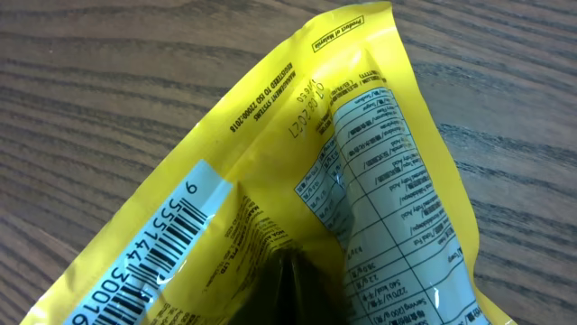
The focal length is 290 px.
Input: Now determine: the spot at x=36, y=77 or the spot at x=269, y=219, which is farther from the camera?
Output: spot at x=36, y=77
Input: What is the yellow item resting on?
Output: It is resting on a brown surface with a wood grain pattern.
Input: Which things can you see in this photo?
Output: A yellow packet, a wood-grain surface and a dark shape at the bottom edge.
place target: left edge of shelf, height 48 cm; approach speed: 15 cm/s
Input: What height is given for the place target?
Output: The place target's height is 48 cm.
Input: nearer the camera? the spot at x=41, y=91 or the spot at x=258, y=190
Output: spot at x=258, y=190
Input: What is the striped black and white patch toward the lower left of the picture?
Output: It is a barcode with digits printed beside it.
